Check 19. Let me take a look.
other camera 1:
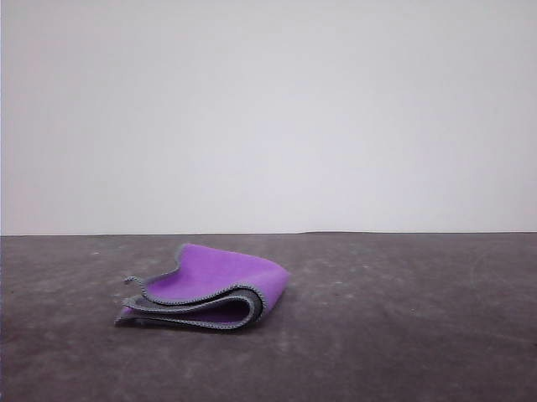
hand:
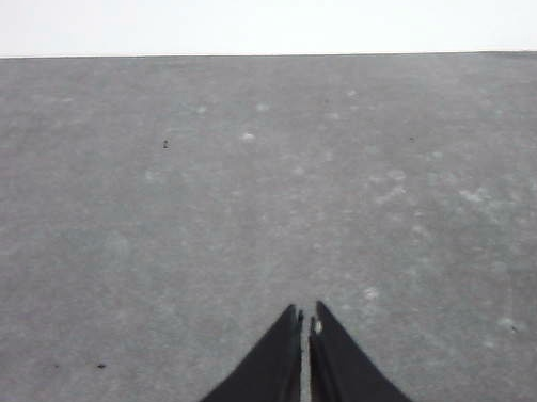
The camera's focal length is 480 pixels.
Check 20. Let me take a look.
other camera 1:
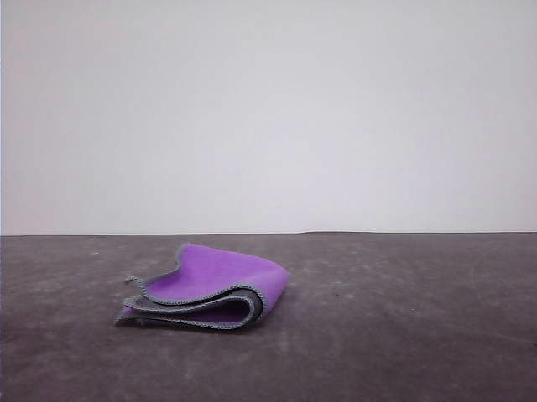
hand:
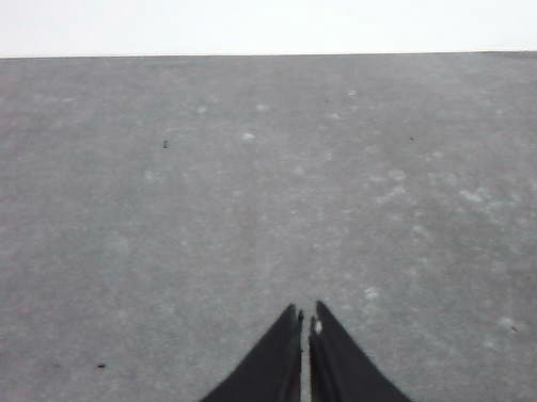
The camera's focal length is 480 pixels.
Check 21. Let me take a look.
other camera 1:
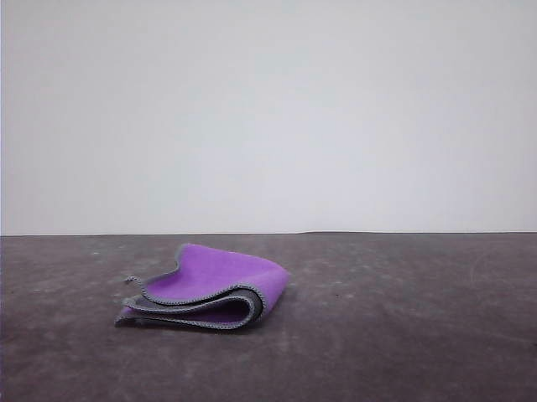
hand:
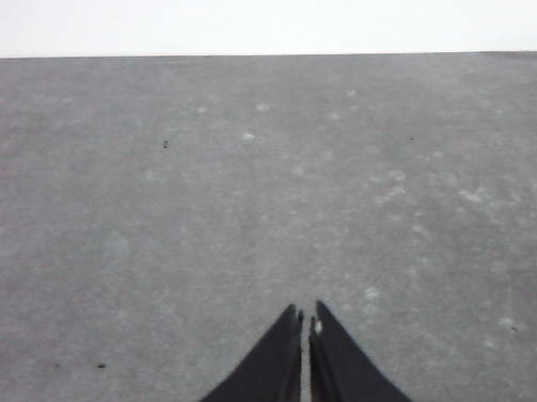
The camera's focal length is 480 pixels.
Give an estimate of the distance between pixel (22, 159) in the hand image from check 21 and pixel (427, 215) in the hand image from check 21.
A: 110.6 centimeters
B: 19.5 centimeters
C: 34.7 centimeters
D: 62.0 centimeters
C
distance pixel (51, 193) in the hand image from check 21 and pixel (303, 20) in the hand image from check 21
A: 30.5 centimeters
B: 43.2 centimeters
B
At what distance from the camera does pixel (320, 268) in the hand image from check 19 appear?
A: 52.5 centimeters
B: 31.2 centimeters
B
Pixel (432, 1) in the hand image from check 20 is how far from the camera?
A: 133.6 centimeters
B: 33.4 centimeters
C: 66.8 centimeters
C
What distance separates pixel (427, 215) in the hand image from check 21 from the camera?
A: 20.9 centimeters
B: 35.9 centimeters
B
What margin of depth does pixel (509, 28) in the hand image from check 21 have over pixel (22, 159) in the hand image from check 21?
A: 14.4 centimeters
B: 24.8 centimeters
B
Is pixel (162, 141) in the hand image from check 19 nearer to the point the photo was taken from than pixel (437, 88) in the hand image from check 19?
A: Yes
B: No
A
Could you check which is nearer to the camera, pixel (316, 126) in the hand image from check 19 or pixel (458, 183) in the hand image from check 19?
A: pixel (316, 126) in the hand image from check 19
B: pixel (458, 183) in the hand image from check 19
B
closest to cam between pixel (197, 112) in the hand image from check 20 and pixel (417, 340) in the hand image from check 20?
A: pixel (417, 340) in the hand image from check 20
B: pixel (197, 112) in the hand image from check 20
A
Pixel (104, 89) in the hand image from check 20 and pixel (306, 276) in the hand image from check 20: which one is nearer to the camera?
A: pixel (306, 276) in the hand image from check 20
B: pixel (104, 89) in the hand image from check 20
A
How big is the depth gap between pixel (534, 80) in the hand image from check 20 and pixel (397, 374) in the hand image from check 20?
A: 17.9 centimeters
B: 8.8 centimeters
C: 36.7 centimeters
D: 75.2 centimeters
C
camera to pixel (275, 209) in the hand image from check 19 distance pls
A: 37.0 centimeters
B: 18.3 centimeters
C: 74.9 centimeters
A
